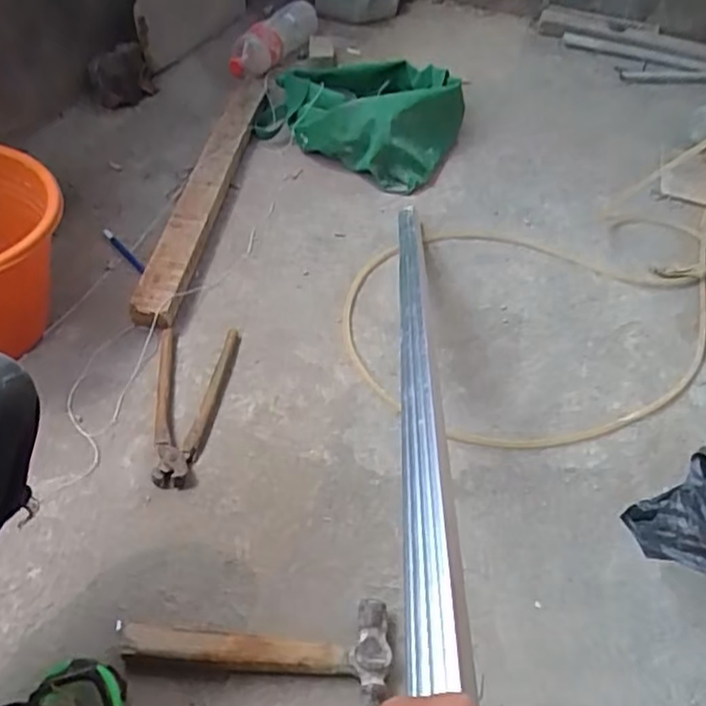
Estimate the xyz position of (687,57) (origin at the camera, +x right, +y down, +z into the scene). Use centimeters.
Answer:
(72.1, -63.5, 145.1)

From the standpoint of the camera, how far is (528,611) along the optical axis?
703mm

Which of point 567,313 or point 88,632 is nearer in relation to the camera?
point 88,632

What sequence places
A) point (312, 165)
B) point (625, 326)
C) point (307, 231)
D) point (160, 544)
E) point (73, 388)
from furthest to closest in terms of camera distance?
point (312, 165) > point (307, 231) > point (625, 326) > point (73, 388) > point (160, 544)

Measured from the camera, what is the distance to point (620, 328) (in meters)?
0.990

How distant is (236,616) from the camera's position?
69.2cm

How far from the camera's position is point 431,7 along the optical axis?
162.7 cm

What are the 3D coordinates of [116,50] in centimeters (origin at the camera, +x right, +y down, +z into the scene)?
(-48.6, -62.3, 138.7)

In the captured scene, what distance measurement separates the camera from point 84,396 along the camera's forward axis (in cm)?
86.8

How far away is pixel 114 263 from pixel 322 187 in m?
0.409

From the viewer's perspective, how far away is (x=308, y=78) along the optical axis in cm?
131.2

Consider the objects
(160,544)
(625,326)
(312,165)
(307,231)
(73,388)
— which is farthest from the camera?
(312,165)

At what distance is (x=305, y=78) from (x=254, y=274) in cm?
49.4

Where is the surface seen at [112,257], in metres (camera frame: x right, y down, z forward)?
(-0.374, -0.148, 1.048)

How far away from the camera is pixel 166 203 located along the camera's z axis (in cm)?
117.9

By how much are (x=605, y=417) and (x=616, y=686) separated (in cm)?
33.4

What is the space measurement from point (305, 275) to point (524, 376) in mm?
371

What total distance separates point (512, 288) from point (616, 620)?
508 millimetres

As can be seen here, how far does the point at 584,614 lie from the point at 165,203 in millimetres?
921

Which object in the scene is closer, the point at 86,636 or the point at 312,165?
the point at 86,636

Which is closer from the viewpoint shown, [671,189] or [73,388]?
[73,388]

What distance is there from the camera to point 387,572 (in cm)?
72.4

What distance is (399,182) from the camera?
47.29 inches
